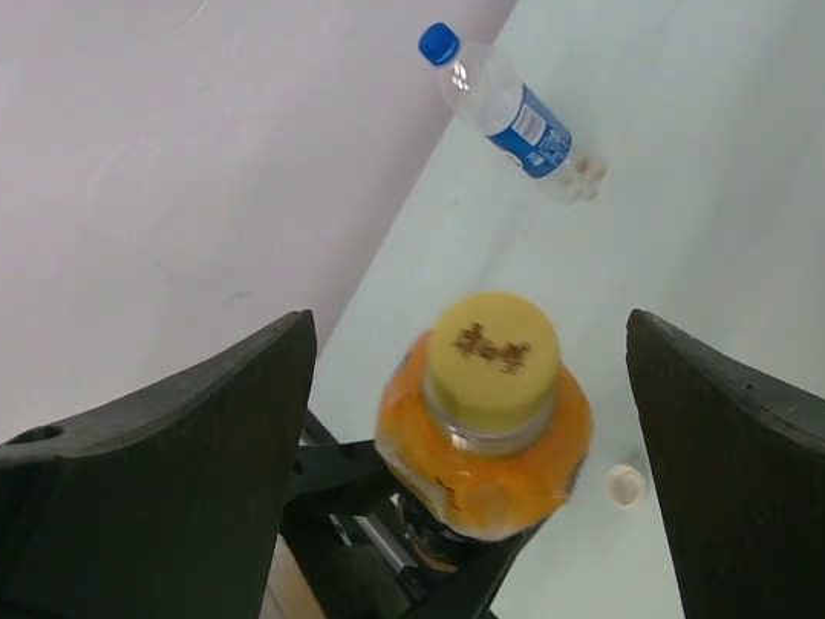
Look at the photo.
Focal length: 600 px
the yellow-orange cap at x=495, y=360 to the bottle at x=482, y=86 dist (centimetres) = 40.1
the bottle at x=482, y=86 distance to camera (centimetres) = 49.8
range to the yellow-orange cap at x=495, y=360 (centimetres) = 13.2
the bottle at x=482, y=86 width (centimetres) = 5.5
